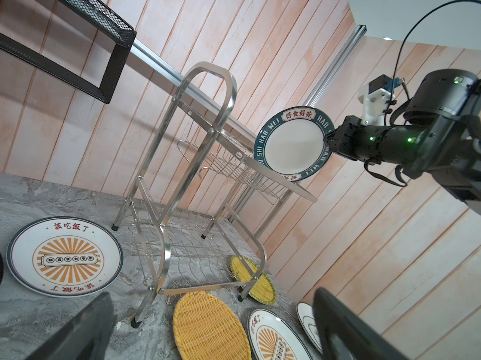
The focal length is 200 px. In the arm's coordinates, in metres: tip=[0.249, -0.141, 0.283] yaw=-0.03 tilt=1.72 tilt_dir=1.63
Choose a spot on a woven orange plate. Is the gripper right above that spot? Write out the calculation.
Woven orange plate: pixel (209, 331)
Spot straight below the gripper: below the picture
Gap right in the picture ≈ 0.156 m
Gap up in the picture ≈ 0.240 m
Picture right, in the arm's axes = (cos(yaw), sin(yaw)) = (cos(-0.03), sin(-0.03)) = (1.000, -0.030)
Picture up, in the arm's axes = (-sin(yaw), cos(yaw)) = (0.030, 1.000)
Move = gap right * picture right + gap up * picture up = 0.156 * (1.000, -0.030) + 0.240 * (0.030, 1.000) = (0.163, 0.235) m
Target = tip + move = (0.249, -0.141) + (0.163, 0.235) = (0.412, 0.094) m
Length of the move = sqrt(0.163^2 + 0.235^2) = 0.286 m
Lined up (within 0.02 m)? 0.286 >= 0.02, so no
